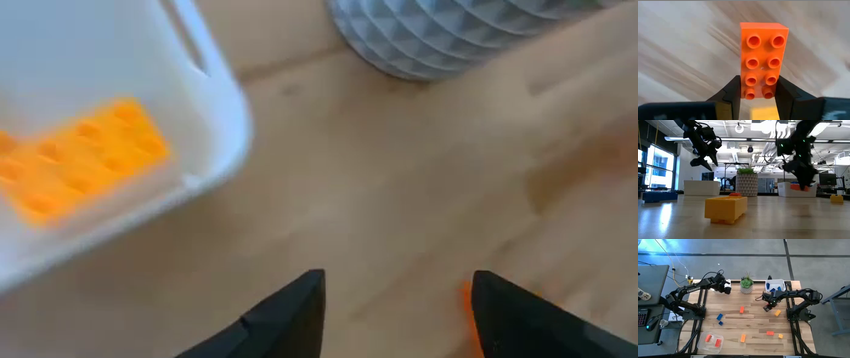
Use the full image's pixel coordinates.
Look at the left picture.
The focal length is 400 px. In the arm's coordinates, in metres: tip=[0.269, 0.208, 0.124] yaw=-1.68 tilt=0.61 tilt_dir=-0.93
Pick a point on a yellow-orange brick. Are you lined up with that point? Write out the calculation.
Yellow-orange brick: at (77, 158)
Where the gripper would land, going straight down: (281, 265)
Error right in the image ≈ -0.096 m
Error up in the image ≈ 0.050 m
Image right, in the arm's axes = (cos(yaw), sin(yaw)) = (cos(-1.68), sin(-1.68)) = (-0.109, -0.994)
Image up, in the arm's axes = (-sin(yaw), cos(yaw)) = (0.994, -0.109)
Move = error right * image right + error up * image up = -0.096 * (-0.109, -0.994) + 0.050 * (0.994, -0.109) = (0.060, 0.090) m
Target = tip + move = (0.269, 0.208) + (0.060, 0.090) = (0.329, 0.298) m
Length of the move = sqrt(0.060^2 + 0.090^2) = 0.108 m
Lined up (within 0.02 m)? 0.108 >= 0.02, so no
